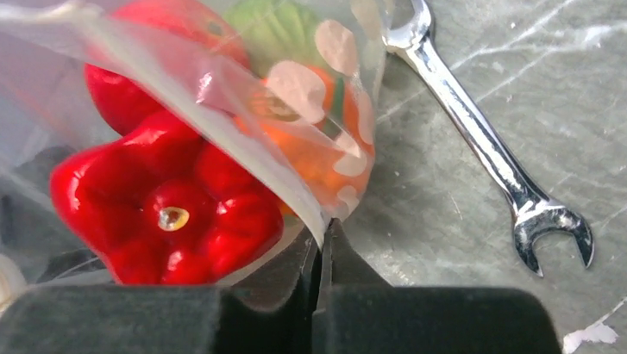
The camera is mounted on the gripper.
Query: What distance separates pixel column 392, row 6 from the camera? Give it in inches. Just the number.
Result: 11.0
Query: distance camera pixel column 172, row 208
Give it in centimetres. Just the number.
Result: 13.7
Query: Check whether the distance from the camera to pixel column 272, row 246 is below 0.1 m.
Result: No.
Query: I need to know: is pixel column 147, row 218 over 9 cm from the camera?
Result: Yes.
